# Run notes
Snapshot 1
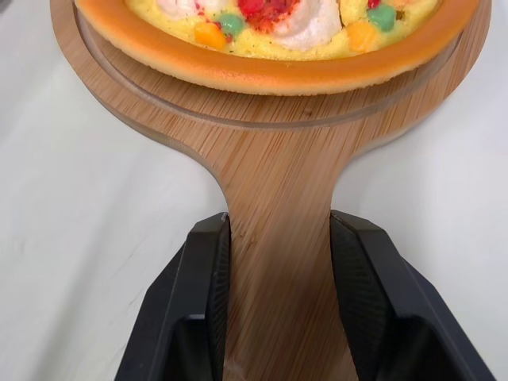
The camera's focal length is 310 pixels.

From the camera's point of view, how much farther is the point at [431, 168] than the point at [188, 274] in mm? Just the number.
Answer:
53
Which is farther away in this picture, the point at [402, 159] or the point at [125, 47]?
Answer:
point at [402, 159]
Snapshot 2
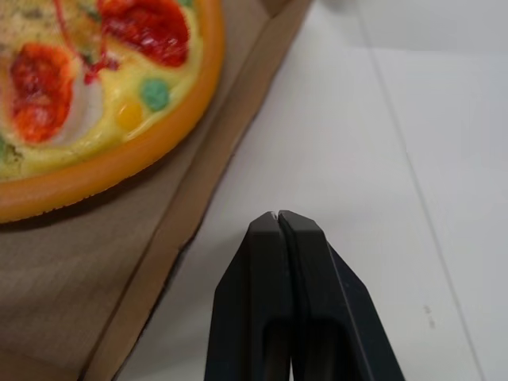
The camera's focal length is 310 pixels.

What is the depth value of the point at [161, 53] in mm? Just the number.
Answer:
126
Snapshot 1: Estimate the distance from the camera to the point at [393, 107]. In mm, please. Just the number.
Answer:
110
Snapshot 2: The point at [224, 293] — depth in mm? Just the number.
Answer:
65
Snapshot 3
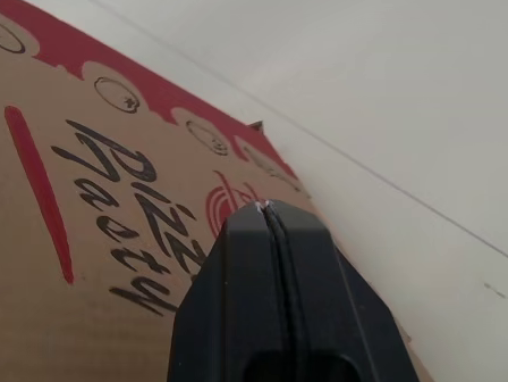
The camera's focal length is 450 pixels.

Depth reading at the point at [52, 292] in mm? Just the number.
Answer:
85
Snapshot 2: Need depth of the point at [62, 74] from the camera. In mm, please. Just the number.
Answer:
110
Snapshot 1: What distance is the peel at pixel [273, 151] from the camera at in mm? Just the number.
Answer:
103
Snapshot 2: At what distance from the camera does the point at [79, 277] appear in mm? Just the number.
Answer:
106
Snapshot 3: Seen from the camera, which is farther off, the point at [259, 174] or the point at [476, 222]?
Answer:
point at [476, 222]
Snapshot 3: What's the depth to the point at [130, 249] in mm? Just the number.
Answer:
108
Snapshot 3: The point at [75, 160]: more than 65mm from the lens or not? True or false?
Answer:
true
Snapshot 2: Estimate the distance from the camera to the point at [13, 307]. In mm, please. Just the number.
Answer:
99
